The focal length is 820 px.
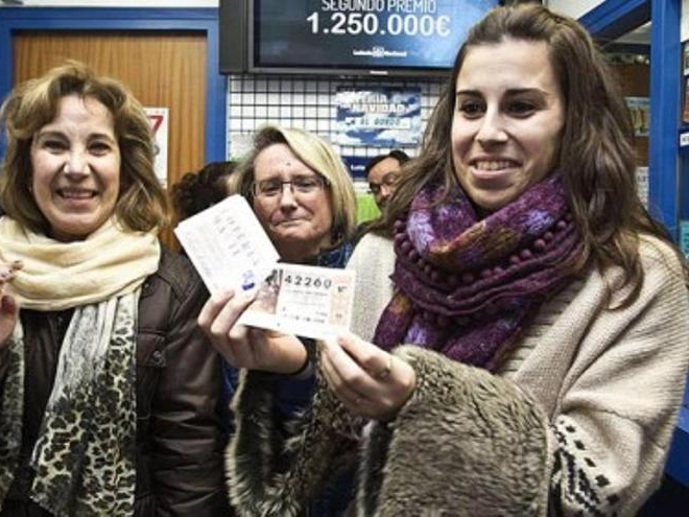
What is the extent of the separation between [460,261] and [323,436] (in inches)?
13.9

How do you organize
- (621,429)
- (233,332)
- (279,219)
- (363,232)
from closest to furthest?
(621,429)
(233,332)
(363,232)
(279,219)

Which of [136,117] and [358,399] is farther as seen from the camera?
[136,117]

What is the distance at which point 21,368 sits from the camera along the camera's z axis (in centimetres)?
144

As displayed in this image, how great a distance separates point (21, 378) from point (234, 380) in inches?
14.9

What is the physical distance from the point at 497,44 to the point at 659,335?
0.46 metres

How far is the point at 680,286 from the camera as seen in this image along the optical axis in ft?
3.59

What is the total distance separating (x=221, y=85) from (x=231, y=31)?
12.8 inches

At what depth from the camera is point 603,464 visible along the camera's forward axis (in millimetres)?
1008

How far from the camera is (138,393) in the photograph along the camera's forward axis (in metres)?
1.45

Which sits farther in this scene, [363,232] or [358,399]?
[363,232]

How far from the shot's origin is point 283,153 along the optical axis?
6.62ft

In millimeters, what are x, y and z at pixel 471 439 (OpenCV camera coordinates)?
(160, 228, 1029)

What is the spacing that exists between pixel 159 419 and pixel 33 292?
0.32 meters

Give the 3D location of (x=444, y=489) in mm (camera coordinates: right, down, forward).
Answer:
(125, 289, 1019)

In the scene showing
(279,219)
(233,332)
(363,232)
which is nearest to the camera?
(233,332)

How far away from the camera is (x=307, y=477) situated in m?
1.26

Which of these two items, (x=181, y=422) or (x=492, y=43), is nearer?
(x=492, y=43)

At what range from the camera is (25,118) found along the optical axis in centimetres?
156

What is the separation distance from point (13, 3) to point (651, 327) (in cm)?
368

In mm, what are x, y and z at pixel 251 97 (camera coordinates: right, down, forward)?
(-443, -762, 3866)

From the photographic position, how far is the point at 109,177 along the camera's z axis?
61.8 inches

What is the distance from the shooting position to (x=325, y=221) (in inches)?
78.1
